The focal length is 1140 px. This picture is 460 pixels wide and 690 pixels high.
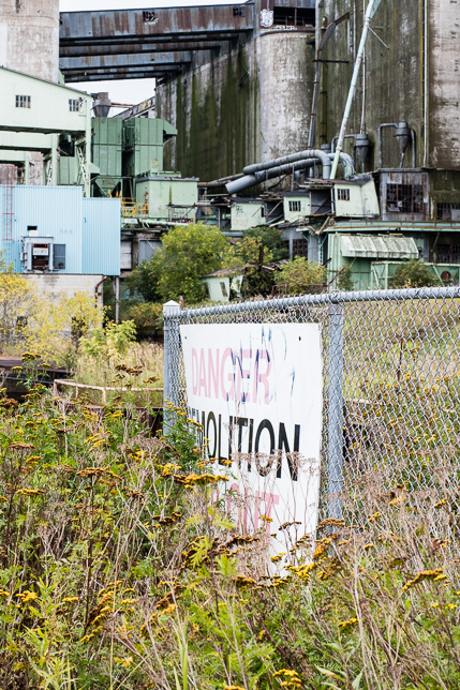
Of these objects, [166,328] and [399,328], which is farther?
[166,328]

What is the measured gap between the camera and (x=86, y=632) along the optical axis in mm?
4363

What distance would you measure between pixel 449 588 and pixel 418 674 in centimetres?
85

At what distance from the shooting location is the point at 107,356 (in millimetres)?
16452

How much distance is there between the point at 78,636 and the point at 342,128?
58.5m

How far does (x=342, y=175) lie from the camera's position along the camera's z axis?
204ft

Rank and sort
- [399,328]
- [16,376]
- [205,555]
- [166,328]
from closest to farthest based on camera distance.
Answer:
[205,555] → [399,328] → [166,328] → [16,376]

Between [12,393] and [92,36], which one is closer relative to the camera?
[12,393]

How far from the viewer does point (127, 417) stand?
8.58 m

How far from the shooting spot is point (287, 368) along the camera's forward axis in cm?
622

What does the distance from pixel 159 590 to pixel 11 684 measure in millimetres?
614

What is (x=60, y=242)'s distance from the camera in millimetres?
46675

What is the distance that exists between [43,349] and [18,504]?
20.6 metres

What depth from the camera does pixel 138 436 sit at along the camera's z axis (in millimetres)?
7294

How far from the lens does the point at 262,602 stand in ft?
13.8

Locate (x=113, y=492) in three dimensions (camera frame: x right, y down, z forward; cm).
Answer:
(-63, 79, 624)

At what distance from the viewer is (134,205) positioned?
64.3m

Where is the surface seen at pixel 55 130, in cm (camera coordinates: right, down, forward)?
(-762, -937, 4914)

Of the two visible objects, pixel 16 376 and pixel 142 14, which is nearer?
pixel 16 376

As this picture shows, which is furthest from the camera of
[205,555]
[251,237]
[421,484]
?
[251,237]

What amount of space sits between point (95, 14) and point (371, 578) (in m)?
65.9

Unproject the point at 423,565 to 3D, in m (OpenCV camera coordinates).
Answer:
(0.67, 0.76, 4.10)

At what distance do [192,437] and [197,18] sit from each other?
2591 inches
